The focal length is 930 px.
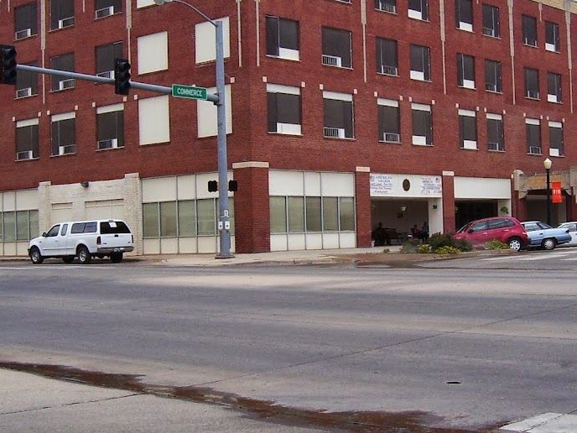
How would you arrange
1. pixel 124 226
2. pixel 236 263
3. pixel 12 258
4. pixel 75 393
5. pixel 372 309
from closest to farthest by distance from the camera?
pixel 75 393, pixel 372 309, pixel 236 263, pixel 124 226, pixel 12 258

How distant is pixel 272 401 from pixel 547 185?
4262 cm

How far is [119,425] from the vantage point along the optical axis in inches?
321

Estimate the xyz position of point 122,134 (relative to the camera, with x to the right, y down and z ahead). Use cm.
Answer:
(-832, -413, 4741)

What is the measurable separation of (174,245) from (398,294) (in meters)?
28.6

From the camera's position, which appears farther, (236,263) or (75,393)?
(236,263)

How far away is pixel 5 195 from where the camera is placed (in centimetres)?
5502

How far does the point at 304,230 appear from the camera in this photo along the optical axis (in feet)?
142

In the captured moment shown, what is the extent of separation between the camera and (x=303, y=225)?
1708 inches

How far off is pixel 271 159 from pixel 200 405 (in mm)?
33065

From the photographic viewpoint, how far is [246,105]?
41080 mm

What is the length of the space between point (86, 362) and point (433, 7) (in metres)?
41.3

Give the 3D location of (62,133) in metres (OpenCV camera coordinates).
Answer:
(-12.17, -4.47, 51.03)

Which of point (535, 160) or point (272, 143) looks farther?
point (535, 160)

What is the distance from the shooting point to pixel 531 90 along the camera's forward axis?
5646 centimetres

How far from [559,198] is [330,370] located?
38.4 meters

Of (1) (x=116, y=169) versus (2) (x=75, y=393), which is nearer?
(2) (x=75, y=393)

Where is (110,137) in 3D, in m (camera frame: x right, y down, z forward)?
(-9.08, -4.06, 48.15)

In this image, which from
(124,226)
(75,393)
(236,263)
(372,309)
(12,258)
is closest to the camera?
(75,393)

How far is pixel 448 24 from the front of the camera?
167ft

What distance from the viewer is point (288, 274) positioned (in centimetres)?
2489

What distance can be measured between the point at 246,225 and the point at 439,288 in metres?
23.8

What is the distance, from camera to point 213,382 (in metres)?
10.3
